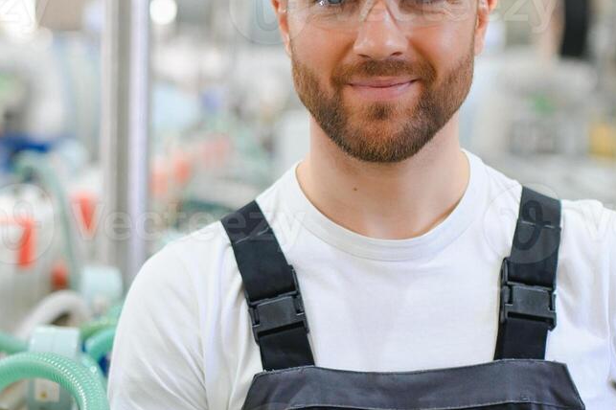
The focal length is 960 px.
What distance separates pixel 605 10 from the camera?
5.59 meters

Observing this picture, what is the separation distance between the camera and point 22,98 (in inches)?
209

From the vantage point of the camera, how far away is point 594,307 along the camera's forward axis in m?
1.11

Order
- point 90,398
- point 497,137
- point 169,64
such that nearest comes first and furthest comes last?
point 90,398 < point 497,137 < point 169,64

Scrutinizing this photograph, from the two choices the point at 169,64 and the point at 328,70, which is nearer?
the point at 328,70

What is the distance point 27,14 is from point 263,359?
151cm

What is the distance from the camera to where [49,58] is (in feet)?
17.4

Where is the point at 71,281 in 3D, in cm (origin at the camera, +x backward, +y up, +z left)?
(-221, -18, 54)

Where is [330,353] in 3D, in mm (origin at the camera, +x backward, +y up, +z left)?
(-1076, -169, -25)

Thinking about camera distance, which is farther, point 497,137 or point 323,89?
point 497,137

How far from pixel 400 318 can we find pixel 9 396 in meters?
0.95

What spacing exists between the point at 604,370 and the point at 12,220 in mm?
1664

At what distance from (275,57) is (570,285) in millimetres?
7095

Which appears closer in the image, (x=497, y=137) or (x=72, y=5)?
(x=497, y=137)

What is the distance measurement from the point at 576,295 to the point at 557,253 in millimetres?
58

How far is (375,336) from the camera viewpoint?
1087 mm

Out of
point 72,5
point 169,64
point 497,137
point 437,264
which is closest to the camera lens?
point 437,264

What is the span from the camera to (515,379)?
1.05m

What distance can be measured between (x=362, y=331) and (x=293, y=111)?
17.3 ft

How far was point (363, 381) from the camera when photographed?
1034mm

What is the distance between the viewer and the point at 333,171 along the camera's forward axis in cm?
114

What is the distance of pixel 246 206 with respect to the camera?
3.81 ft

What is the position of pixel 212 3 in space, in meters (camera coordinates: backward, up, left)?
(-6.79, 1.40, 0.66)
